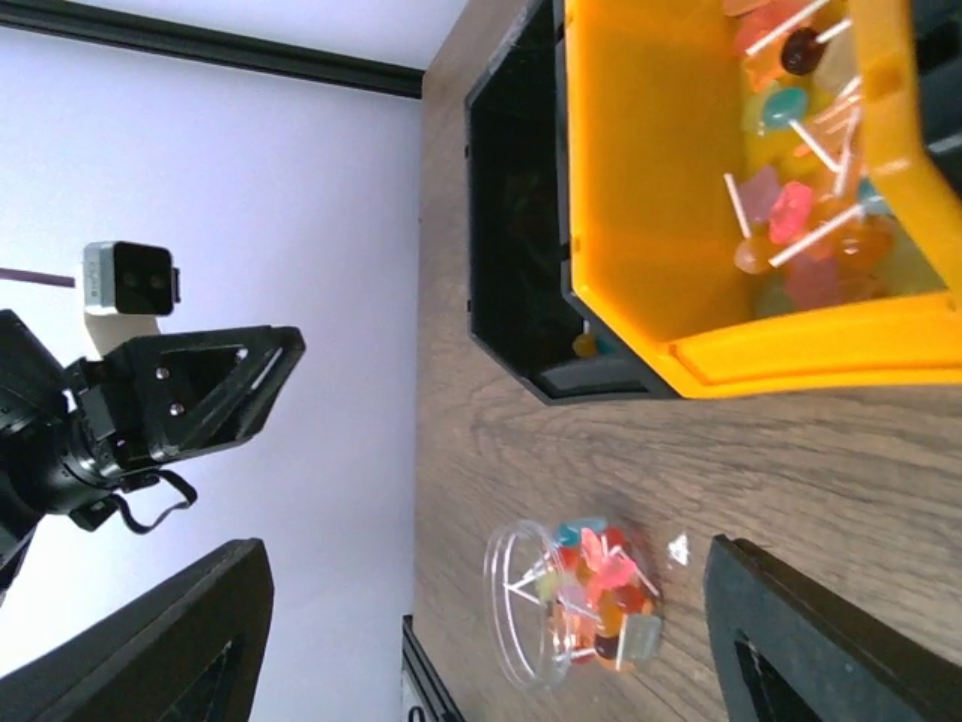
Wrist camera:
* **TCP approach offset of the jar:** 0.151 m
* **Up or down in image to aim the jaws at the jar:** down
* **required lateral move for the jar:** right
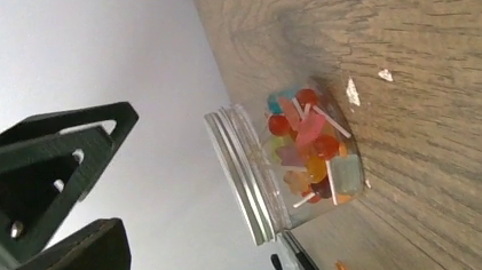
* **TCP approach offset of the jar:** 0.134 m
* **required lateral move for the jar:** left
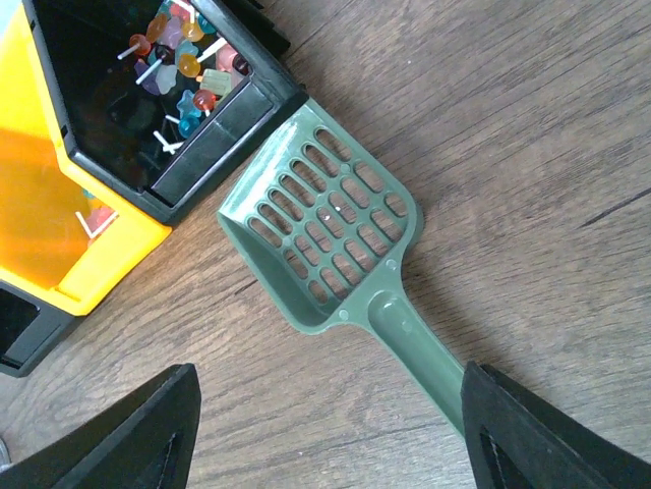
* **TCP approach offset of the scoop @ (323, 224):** 0.132 m
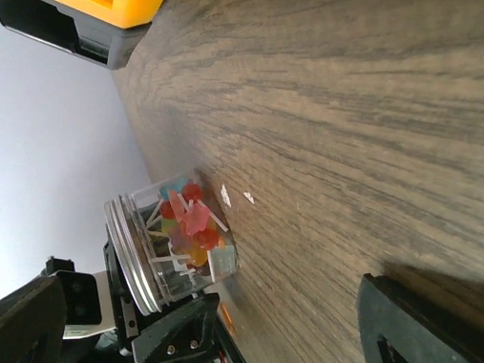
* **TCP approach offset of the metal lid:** 0.113 m
